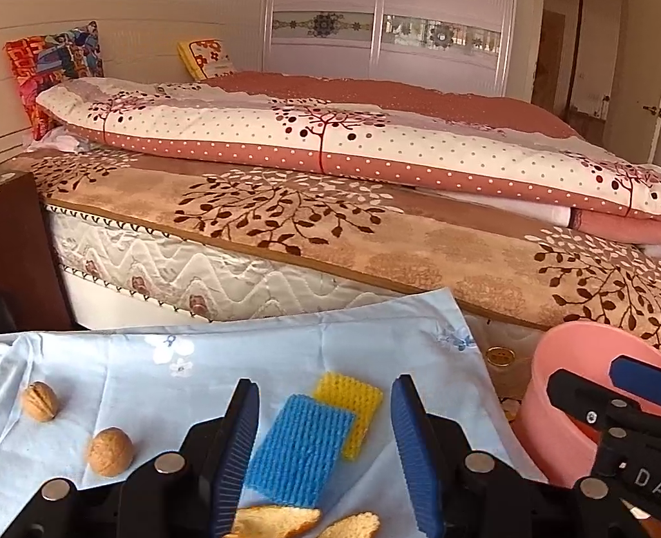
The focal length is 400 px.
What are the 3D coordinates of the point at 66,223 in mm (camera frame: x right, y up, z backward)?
(-589, 108, -744)

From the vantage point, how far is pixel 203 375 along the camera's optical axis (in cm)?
34.0

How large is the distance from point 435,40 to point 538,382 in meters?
2.58

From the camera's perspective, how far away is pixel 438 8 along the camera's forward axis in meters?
2.15

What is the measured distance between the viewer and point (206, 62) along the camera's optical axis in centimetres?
177.0

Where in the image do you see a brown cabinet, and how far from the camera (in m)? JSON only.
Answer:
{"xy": [1, 235], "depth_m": 0.619}

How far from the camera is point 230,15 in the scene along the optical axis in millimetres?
2100

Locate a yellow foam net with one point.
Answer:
[352,400]

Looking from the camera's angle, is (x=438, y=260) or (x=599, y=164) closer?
(x=438, y=260)

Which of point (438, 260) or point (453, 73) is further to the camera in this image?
point (453, 73)

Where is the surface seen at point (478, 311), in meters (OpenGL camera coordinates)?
(0.206, -0.058, -0.521)

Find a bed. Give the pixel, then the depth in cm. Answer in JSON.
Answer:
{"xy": [388, 242], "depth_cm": 58.4}

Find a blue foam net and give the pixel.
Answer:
[301,451]

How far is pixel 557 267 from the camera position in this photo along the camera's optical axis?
0.55 m

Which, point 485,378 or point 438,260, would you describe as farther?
point 438,260

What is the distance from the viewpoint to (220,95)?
1382mm

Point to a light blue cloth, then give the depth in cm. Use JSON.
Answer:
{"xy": [14, 503], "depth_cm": 18.5}

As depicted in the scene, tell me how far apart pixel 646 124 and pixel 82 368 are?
3.10m

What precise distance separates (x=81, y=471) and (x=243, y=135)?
71.5 centimetres

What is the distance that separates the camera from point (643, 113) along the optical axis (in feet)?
6.44

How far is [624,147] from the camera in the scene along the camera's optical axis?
2.31 meters

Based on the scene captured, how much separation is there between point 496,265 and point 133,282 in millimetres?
676
